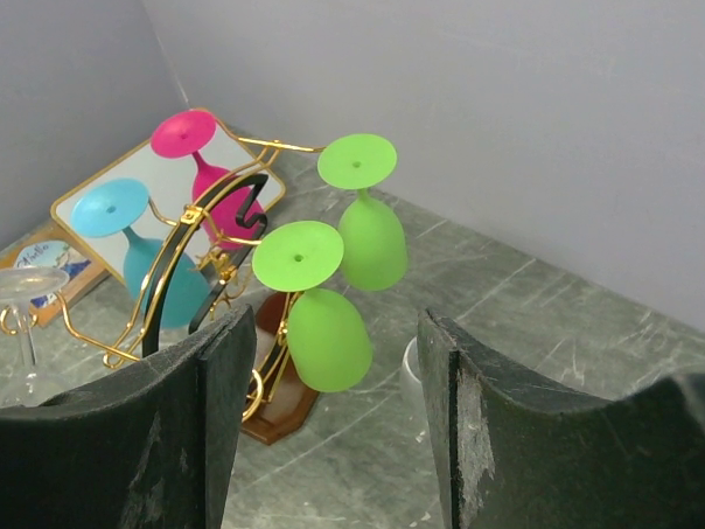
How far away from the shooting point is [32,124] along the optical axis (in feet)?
2.62

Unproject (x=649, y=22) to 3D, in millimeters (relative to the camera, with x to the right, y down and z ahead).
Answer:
(258, -210, 390)

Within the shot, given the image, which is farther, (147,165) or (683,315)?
(147,165)

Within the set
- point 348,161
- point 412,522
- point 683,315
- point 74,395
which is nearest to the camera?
point 74,395

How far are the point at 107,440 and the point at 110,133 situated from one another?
1.01m

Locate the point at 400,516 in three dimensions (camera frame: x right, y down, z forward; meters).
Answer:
(0.052, 0.269, 0.490)

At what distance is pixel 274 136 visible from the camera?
904mm

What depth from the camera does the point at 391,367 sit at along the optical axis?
0.60m

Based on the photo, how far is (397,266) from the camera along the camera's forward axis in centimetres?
52.0

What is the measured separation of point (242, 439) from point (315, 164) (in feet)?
1.68

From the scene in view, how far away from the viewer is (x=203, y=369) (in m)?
0.10

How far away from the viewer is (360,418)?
56.0 centimetres

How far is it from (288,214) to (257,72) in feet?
0.84

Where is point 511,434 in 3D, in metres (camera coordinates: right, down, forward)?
(0.020, 0.022, 0.058)

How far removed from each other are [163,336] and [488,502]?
66.1cm

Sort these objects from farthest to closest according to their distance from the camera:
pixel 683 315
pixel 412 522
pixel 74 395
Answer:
pixel 683 315 > pixel 412 522 > pixel 74 395

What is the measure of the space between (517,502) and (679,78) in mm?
480

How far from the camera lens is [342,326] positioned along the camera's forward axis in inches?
16.58

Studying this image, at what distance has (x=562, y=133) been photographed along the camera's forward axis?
1.702ft

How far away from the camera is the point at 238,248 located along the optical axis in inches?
18.71

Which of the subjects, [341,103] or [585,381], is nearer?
[585,381]

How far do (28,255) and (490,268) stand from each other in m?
0.77

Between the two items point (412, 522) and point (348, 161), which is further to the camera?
point (412, 522)
